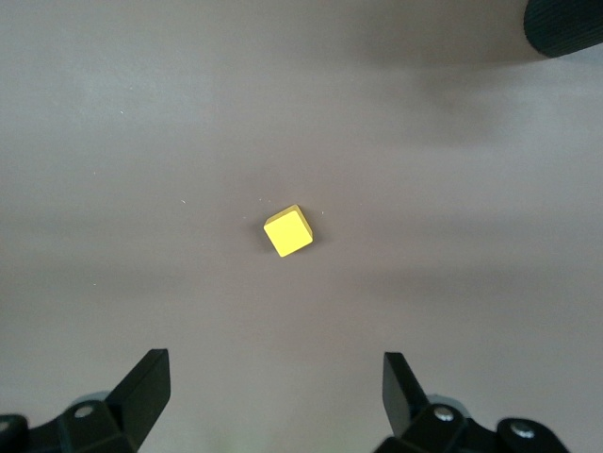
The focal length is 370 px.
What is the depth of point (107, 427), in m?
0.103
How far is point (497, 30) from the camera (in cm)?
46.6
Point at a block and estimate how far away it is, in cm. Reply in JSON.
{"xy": [287, 230], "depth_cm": 48.0}
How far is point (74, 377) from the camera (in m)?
0.597
